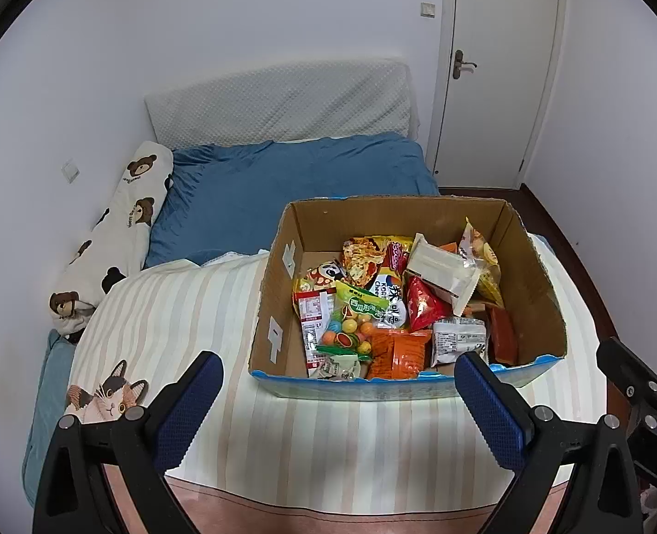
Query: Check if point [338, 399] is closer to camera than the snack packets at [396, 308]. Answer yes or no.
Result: yes
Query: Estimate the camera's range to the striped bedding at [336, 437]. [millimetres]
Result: The range from the camera to the striped bedding at [336, 437] is 304 mm.
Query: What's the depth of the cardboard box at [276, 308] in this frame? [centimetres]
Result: Measured from the camera, the cardboard box at [276, 308] is 35.4 cm away.
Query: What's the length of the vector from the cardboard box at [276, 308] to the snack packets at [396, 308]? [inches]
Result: Measured in 3D, the distance from the cardboard box at [276, 308] to the snack packets at [396, 308] is 6.5 in.
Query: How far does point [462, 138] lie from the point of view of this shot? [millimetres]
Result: Looking through the camera, point [462, 138] is about 1783 mm away.
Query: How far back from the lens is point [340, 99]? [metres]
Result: From the lens, point [340, 99] is about 1.449 m away.
